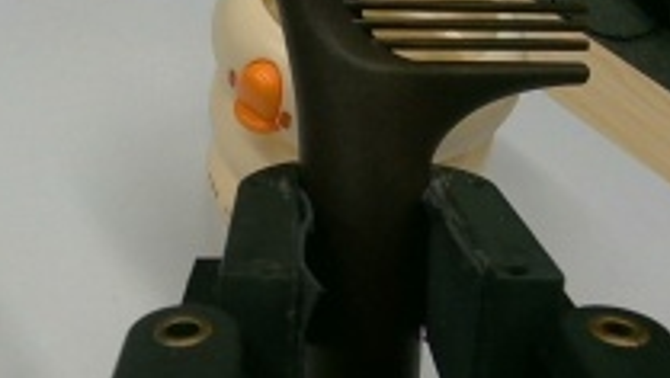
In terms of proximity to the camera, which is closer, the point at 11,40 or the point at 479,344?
the point at 479,344

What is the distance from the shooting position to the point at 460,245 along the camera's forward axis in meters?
0.079

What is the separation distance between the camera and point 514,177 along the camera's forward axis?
31.6 cm

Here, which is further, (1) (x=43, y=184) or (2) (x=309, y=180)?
(1) (x=43, y=184)

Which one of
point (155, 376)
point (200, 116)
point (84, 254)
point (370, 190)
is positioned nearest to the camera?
point (155, 376)

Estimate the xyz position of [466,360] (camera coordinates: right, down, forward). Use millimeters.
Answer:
(14, 19, 77)

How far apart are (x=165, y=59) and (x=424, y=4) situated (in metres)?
0.265

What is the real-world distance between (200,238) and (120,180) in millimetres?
44

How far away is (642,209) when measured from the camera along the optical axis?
0.316 metres

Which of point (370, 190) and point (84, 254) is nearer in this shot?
point (370, 190)

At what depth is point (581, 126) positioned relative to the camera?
1.143 ft

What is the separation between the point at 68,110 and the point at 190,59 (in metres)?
0.065

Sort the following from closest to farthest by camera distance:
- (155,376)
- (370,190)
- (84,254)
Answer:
(155,376) < (370,190) < (84,254)

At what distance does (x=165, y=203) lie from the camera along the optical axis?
0.905 feet

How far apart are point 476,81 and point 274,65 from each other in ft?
0.381

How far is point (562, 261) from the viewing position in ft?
0.948

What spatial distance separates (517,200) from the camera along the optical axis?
308mm

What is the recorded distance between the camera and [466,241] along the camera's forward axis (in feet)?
0.262

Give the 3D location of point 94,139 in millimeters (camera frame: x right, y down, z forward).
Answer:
(-103, -21, 292)

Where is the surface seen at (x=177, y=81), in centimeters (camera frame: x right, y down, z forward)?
(-7.4, -5.0, 32.3)

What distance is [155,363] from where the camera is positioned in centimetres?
6.4

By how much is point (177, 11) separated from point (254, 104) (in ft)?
0.599

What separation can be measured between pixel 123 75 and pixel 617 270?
23.3 cm
